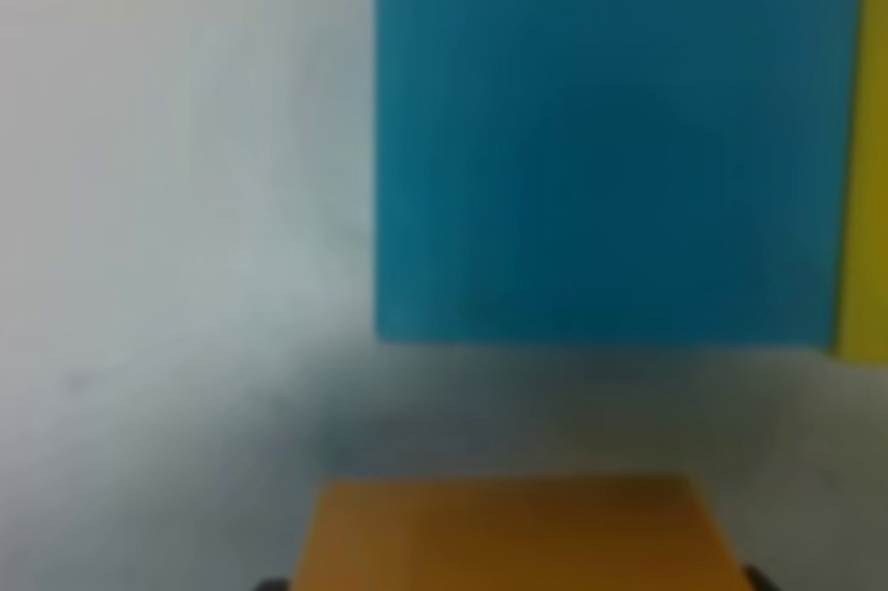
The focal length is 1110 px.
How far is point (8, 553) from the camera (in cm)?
14.7
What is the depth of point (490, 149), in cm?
9.7
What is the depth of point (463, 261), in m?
0.10
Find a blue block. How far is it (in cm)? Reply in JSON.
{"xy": [615, 83], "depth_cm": 9.6}
